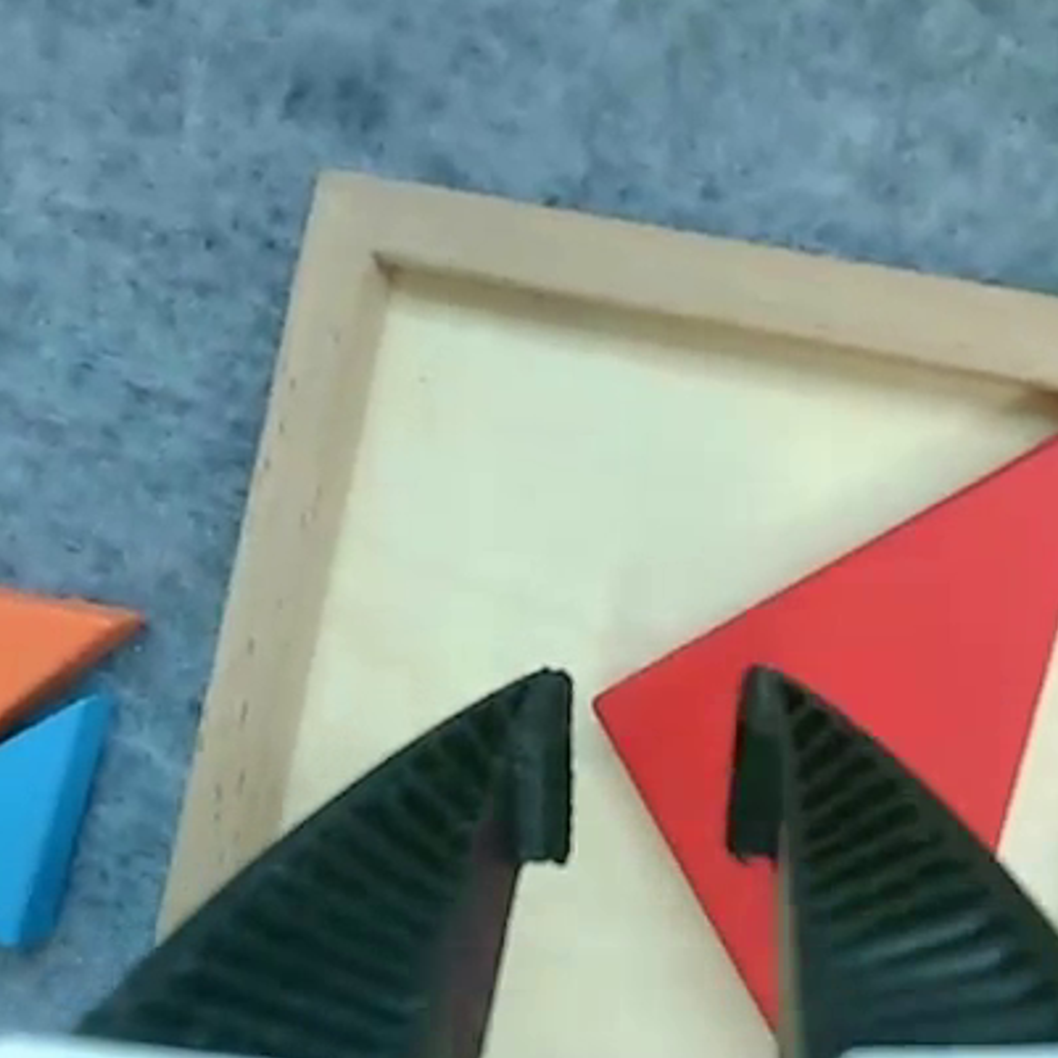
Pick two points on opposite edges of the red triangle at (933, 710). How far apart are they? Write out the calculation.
Real size ≈ 3.6 cm
Edges: (845, 555), (1002, 833)
Apparent size = sqrt((1002 - 845)^2 + (833 - 555)^2) = 319 px
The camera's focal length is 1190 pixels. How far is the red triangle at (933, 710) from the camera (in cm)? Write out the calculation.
Distance from the camera = focal length * real size / apparent size = 1190 * 3.6 / 319 = 13.4 cm
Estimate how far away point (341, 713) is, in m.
0.154
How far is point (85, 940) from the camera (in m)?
0.163
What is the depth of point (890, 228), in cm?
14.6
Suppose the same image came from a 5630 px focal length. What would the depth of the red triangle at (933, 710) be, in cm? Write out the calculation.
Distance from the camera = focal length * real size / apparent size = 5630 * 3.6 / 319 = 63.5 cm
